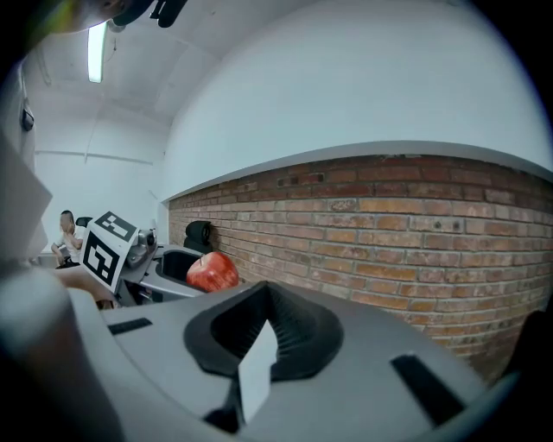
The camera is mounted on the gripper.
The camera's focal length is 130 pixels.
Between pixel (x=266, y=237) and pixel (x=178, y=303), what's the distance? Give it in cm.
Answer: 61.6 centimeters
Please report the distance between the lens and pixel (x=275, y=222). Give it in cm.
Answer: 63.9 centimeters
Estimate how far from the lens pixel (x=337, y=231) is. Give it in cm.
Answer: 47.3 centimeters
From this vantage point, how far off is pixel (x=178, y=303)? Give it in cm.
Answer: 5.5 centimeters
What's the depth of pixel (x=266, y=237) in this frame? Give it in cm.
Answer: 66.9 centimeters
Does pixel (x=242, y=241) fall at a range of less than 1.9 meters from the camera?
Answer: Yes
